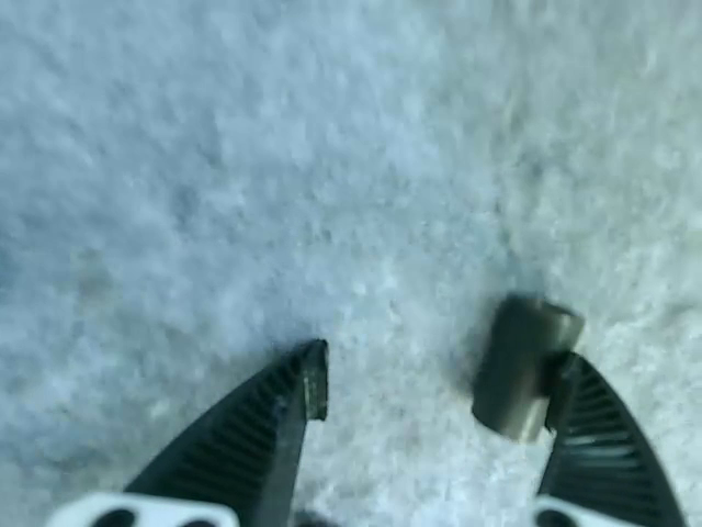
Length of the dark sleeve @ 524,368 (longest side), in cm?
3.5cm
Does the dark sleeve @ 524,368 measure wider than 3cm across? (yes/no)
No
